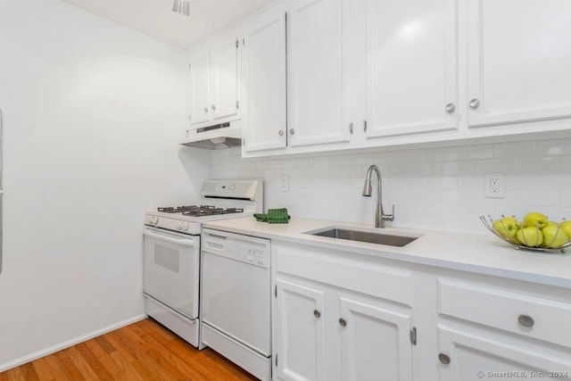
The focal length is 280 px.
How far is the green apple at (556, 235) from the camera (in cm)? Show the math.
Opposite edges: (543, 240), (570, 240)
Actual span ≈ 10.2 cm
Apparent span = 570 - 543 = 27 px
Distance = focal length * actual span / apparent span = 280 * 10.2 / 27 = 105.8 cm
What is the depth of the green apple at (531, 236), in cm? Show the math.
Opposite edges: (516, 236), (543, 236)
Actual span ≈ 10.1 cm
Apparent span = 543 - 516 = 27 px
Distance = focal length * actual span / apparent span = 280 * 10.1 / 27 = 104.7 cm
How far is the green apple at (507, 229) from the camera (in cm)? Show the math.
Opposite edges: (492, 227), (520, 227)
Actual span ≈ 11.1 cm
Apparent span = 520 - 492 = 28 px
Distance = focal length * actual span / apparent span = 280 * 11.1 / 28 = 111.0 cm
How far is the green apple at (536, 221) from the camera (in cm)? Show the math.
Opposite edges: (523, 218), (548, 221)
Actual span ≈ 9.9 cm
Apparent span = sqrt((548 - 523)^2 + (221 - 218)^2) = 25 px
Distance = focal length * actual span / apparent span = 280 * 9.9 / 25 = 110.9 cm
